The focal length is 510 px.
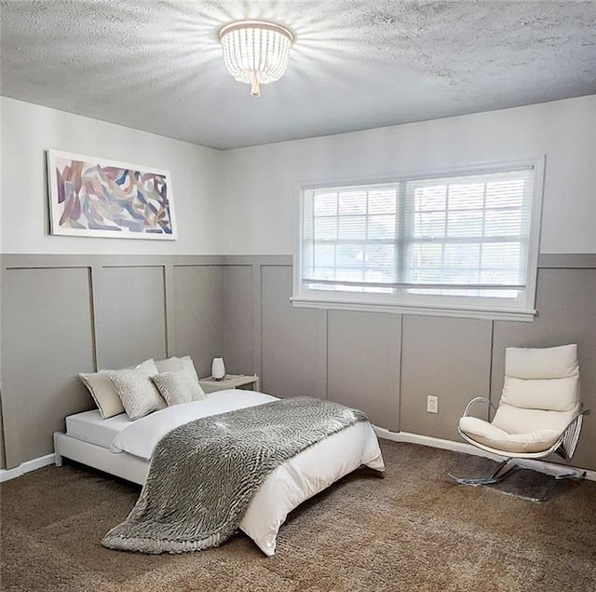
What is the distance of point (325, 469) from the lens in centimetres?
297

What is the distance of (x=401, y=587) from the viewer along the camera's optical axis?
7.52 feet

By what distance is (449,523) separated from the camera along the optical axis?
2.85 metres

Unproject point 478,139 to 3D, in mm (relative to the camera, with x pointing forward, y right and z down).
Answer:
(3703, 1311, -1138)

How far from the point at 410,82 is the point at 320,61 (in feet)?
2.12

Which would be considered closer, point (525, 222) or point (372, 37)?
point (372, 37)

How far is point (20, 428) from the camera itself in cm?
347

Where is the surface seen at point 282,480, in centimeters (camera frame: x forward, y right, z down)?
(266, -8, 96)

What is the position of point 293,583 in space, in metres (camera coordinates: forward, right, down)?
(2.32, -0.02, 1.31)

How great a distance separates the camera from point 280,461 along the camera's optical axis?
106 inches

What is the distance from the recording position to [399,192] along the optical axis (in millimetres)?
4105

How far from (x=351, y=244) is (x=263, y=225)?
0.91 m

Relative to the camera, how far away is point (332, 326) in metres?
4.44

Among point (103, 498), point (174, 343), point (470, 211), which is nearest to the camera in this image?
point (103, 498)

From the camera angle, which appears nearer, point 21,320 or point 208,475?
point 208,475

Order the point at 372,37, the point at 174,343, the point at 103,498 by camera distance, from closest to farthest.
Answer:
the point at 372,37 → the point at 103,498 → the point at 174,343

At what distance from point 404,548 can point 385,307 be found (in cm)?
197

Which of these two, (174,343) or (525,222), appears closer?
(525,222)

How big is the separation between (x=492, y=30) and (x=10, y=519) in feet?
11.7

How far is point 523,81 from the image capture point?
2980mm

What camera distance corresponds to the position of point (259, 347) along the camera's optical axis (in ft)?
16.0

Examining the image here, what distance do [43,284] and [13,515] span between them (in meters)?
1.48

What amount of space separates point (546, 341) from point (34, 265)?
3.55 m
